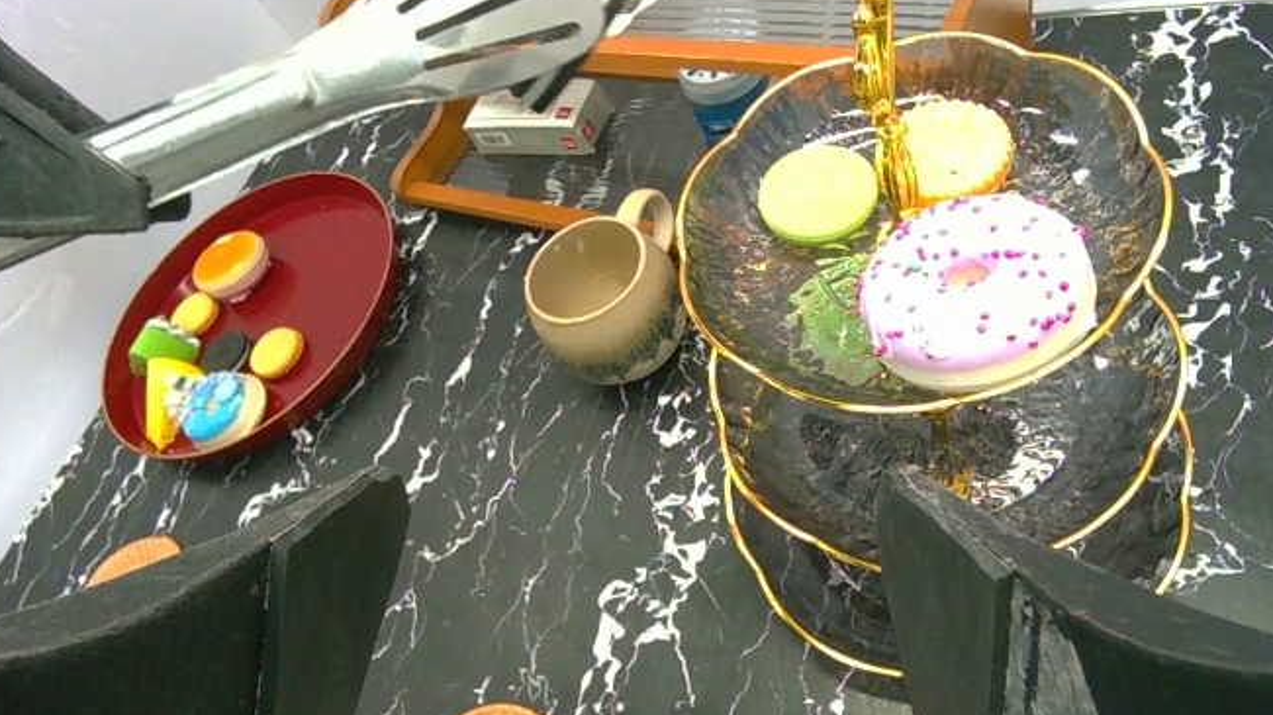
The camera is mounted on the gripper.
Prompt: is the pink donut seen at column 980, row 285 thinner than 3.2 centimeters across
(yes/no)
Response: no

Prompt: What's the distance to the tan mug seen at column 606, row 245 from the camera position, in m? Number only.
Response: 0.563

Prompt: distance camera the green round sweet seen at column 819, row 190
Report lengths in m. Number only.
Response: 0.316

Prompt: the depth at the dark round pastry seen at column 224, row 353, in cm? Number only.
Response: 73.3

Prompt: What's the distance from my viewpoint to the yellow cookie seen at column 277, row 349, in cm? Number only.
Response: 70.7

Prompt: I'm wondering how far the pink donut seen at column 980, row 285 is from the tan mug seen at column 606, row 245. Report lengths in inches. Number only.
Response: 13.9

